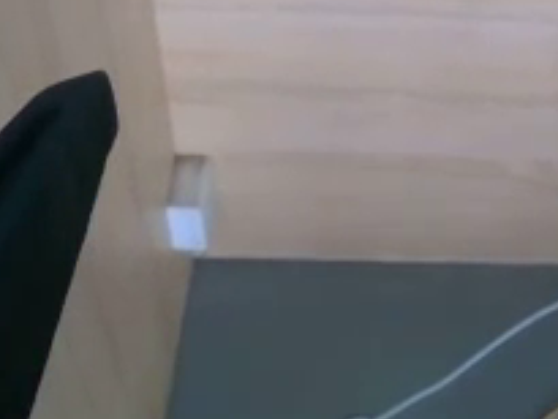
> Is point <83, 47> nearer the camera than point <319, 357> is?
Yes.
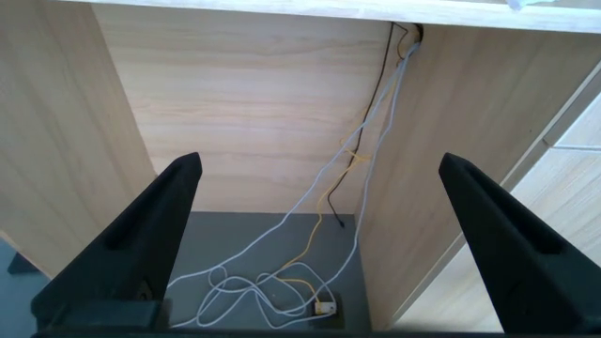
> Is point <342, 213> nearer the camera than point <341, 54> is?
No.
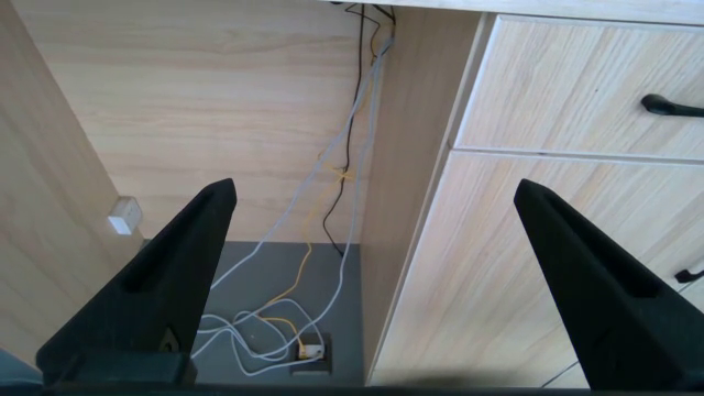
> Is point <343, 172> nearer the camera than point <397, 76> is?
No.
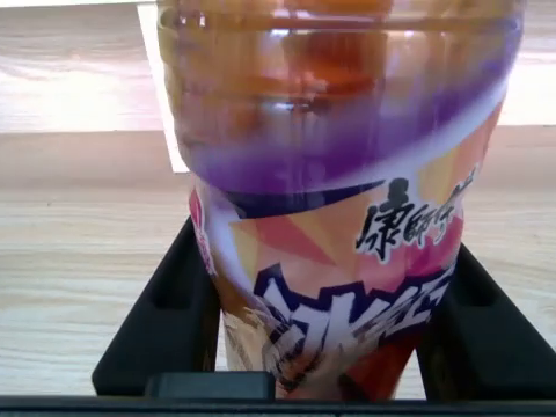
> Is point <46, 136> nearer the camera than point <516, 166> is?
No.
